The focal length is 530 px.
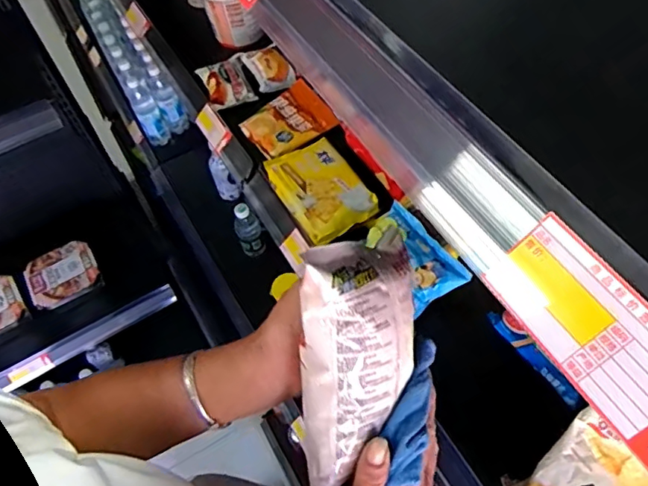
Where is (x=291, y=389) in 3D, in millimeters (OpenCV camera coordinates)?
(-24, 111, 402)

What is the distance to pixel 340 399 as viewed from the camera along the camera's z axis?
358 mm

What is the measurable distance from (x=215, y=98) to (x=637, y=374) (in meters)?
0.720

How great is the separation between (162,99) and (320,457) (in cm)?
132.6

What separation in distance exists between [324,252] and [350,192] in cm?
31.6

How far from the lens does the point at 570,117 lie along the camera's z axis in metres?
0.407

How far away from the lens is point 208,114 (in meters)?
0.825

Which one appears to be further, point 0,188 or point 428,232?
point 0,188

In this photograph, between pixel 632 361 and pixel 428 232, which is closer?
pixel 632 361

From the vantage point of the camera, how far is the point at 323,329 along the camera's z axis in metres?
0.351

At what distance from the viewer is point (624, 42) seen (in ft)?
1.240

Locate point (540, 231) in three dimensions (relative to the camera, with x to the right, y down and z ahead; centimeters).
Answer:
(8.5, -0.5, 20.5)

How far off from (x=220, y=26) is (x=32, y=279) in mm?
770

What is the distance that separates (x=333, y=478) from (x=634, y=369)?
245 mm

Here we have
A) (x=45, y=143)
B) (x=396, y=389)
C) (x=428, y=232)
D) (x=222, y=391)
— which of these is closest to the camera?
(x=396, y=389)

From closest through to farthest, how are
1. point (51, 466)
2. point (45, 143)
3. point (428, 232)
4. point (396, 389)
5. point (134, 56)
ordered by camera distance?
point (51, 466) < point (396, 389) < point (428, 232) < point (45, 143) < point (134, 56)

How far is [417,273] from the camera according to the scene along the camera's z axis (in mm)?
564

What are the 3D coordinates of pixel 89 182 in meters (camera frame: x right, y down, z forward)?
(-0.590, -0.151, 1.355)

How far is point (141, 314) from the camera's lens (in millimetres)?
1297

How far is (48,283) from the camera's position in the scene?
1.247 m

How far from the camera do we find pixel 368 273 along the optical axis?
362 millimetres

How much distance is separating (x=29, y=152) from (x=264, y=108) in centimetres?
72.8

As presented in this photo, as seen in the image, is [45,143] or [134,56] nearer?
[45,143]
